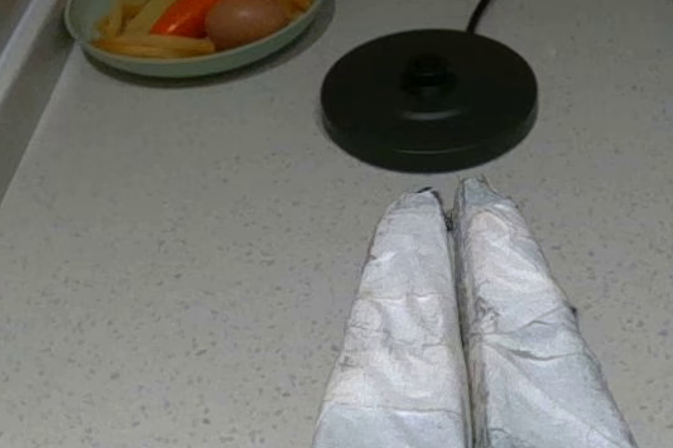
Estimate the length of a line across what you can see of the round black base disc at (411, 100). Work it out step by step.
Real size ≈ 13.4 cm
Edge pixels: (321, 100), (536, 100)
Size in pixels = 536 - 321 = 215 px
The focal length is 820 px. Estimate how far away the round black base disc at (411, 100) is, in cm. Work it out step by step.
Depth = focal length × real size / size in pixels = 820 × 13.4 / 215 = 51.1 cm
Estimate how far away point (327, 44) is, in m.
0.59
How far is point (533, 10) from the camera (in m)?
0.60
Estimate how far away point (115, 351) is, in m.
0.41
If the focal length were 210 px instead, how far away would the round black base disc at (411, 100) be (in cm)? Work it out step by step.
Depth = focal length × real size / size in pixels = 210 × 13.4 / 215 = 13.1 cm
